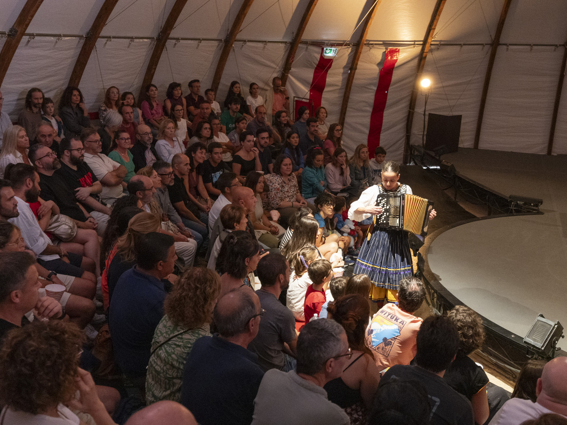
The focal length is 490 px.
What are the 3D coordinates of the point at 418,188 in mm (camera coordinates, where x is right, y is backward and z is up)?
(2746, -9972, 481)

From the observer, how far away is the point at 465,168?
1018 centimetres

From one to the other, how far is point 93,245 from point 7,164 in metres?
1.11

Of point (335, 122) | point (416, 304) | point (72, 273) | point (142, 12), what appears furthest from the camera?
point (335, 122)

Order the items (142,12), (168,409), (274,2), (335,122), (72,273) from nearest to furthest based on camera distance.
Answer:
(168,409) → (72,273) → (142,12) → (274,2) → (335,122)

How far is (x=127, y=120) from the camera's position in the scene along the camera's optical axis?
23.3 feet

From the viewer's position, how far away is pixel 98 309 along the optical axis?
164 inches

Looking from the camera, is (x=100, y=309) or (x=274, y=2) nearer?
(x=100, y=309)

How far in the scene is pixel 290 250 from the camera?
4644 millimetres

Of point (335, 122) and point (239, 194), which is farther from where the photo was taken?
point (335, 122)

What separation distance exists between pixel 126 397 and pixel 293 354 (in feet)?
3.31

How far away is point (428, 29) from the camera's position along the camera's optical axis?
35.6 feet

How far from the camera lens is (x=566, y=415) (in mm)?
2156

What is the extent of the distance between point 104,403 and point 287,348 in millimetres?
1074

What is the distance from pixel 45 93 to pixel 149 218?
5.00m

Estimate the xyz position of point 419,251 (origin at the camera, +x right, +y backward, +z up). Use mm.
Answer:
(1741, -6274, -500)

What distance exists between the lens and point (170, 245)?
3.02 m

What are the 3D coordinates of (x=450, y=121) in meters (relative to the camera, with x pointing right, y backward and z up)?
(3.91, -11.46, 2.13)

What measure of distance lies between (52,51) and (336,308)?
6.38 meters

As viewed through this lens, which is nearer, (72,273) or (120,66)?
(72,273)

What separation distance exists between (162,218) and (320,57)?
7021 millimetres

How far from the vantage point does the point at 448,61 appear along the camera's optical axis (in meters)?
11.4

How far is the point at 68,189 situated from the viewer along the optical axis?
190 inches
